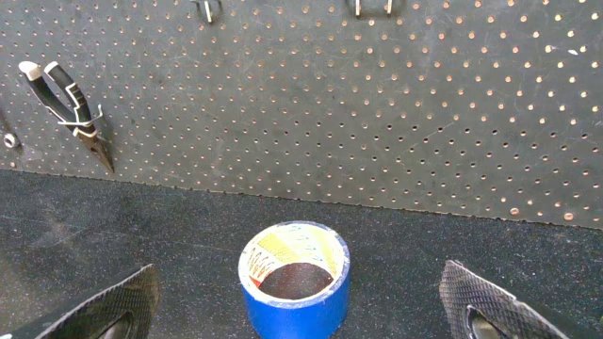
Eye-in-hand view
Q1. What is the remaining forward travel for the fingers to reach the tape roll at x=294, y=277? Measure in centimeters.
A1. 13.7 centimeters

